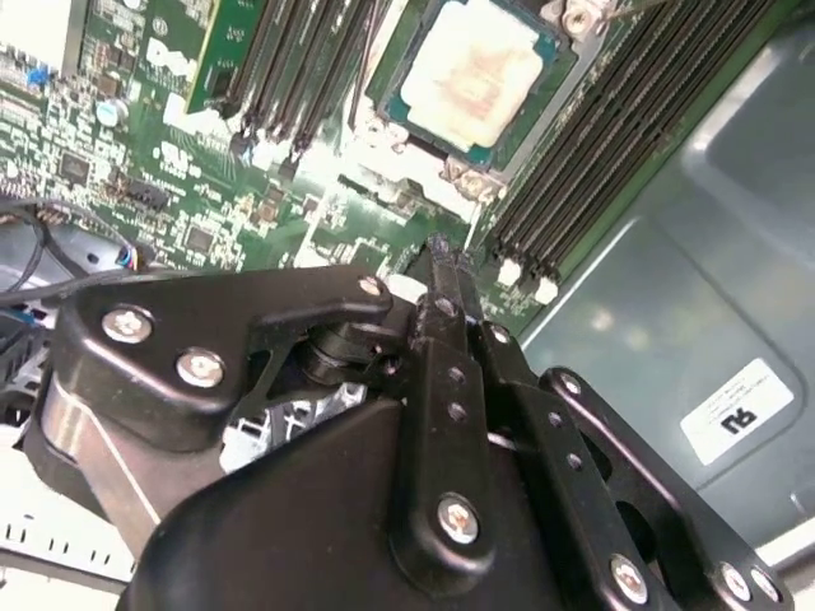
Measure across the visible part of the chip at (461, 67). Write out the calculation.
Real size ≈ 4.3 cm
Edge pixels: (422, 44), (521, 103)
Size in pixels = √((521 − 422)² + (103 − 44)²) = 115 px
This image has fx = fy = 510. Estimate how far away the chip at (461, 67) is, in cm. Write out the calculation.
Depth = focal length × real size / size in pixels = 510 × 4.3 / 115 = 19.1 cm
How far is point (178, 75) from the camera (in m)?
0.196
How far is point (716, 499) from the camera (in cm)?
13.2
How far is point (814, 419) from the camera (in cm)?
12.1
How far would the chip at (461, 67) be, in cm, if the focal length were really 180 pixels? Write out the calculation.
Depth = focal length × real size / size in pixels = 180 × 4.3 / 115 = 6.7 cm
